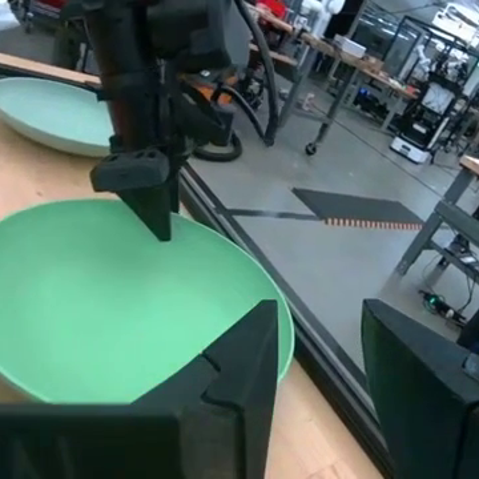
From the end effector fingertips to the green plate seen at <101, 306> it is 0.290 m.
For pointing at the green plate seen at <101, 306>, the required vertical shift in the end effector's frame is down.
